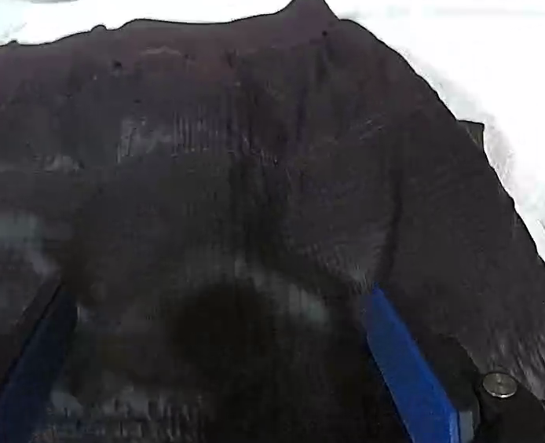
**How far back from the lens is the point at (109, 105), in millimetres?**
229 millimetres

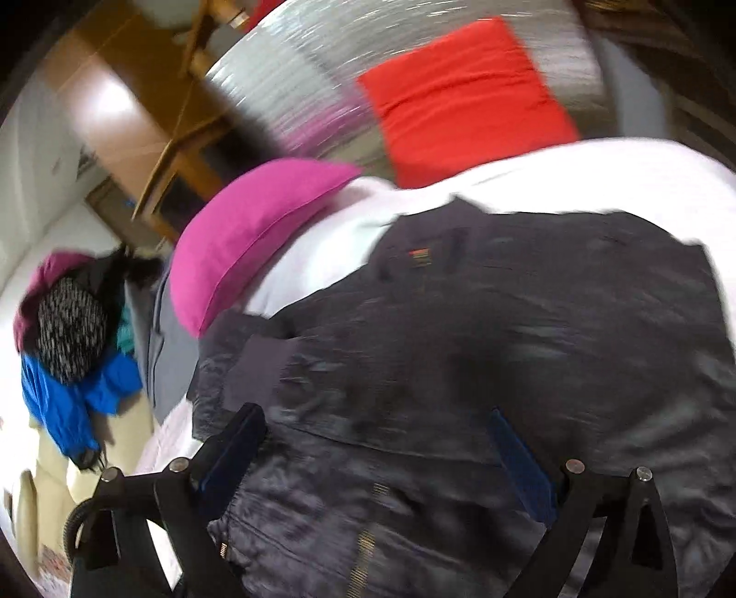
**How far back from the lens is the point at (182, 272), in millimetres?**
339 millimetres

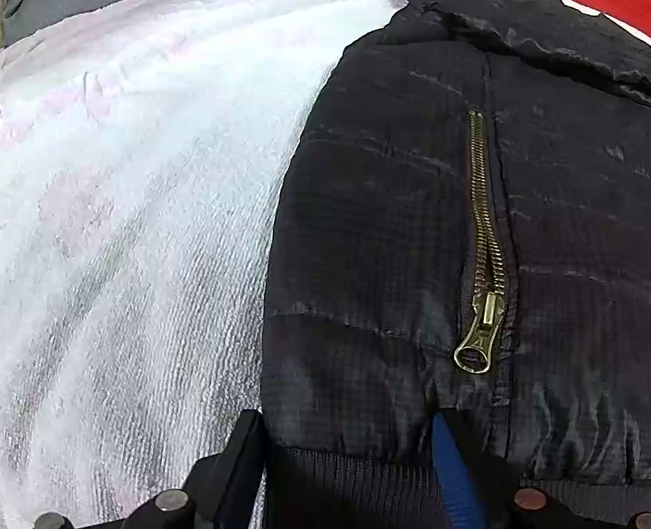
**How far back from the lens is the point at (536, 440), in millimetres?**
104 millimetres

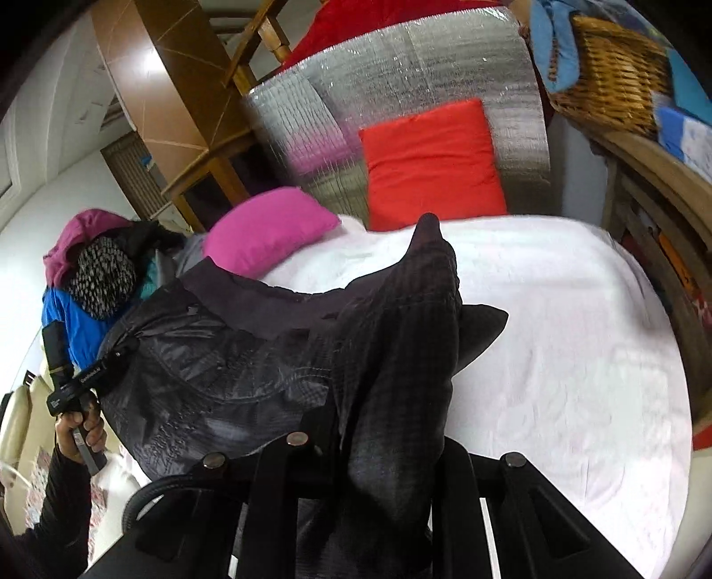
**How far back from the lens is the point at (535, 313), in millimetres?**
362 millimetres

